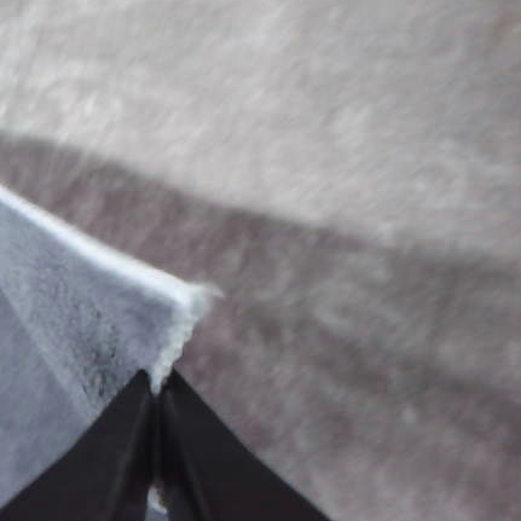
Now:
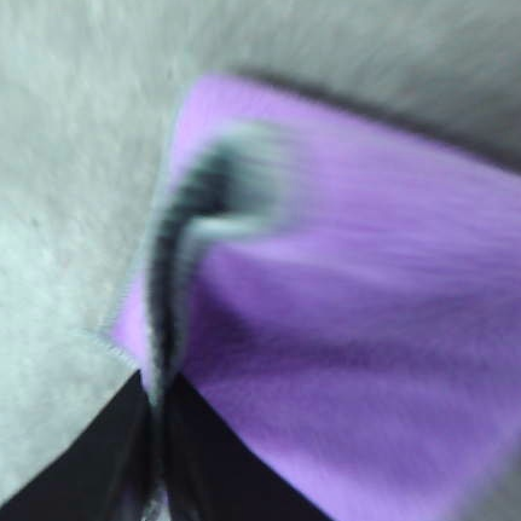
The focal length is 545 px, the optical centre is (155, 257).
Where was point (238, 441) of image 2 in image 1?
on the gripper
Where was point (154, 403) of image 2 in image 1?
on the gripper
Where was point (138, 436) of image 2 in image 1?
on the gripper
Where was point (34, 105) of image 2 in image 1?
out of view
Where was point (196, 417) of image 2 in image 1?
on the gripper
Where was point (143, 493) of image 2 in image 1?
on the gripper
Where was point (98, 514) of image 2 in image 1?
on the gripper
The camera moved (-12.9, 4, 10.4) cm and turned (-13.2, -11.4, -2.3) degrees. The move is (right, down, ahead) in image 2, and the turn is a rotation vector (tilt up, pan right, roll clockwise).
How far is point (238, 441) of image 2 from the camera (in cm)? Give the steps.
Same point in image 1: it moves with the camera, so can't triangulate
Estimated depth ≈ 9.1 cm
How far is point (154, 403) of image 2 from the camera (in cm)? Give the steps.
Same point in image 1: it moves with the camera, so can't triangulate
Estimated depth ≈ 11.1 cm
